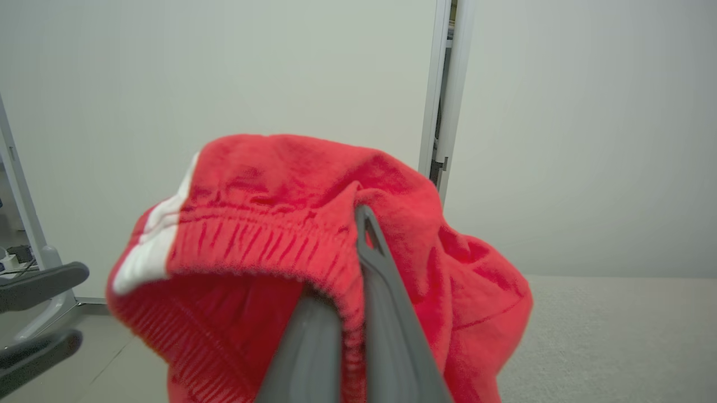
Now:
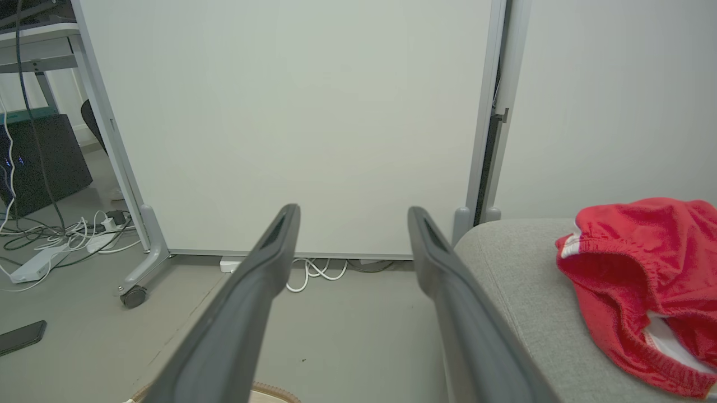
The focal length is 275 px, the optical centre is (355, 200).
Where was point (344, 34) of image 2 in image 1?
[283, 73]
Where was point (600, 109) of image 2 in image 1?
[532, 160]
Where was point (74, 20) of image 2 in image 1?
out of view
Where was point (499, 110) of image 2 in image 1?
[440, 158]
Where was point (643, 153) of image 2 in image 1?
[572, 200]
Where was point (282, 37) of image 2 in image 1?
[214, 71]
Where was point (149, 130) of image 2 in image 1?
[55, 162]
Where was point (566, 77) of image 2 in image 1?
[501, 129]
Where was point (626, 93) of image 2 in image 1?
[555, 145]
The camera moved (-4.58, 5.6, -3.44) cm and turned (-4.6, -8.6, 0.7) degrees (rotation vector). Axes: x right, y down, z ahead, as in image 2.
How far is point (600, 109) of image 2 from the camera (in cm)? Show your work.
Same point in image 1: (532, 160)
Lens distortion: too large to triangulate
Depth ≈ 60.6 cm
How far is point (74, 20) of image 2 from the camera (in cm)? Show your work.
Same point in image 1: out of view, so can't triangulate
Depth ≈ 69.7 cm
